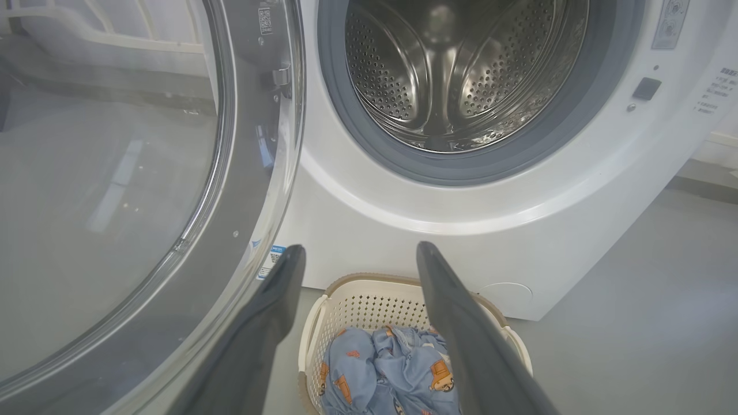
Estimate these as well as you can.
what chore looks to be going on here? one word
laundry
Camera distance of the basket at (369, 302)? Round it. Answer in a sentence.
The depth of the basket at (369, 302) is 49 centimetres.
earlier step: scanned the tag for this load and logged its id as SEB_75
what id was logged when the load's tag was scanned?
the logged id was SEB_75.
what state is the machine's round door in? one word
open
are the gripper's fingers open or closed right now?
open, fingers apart
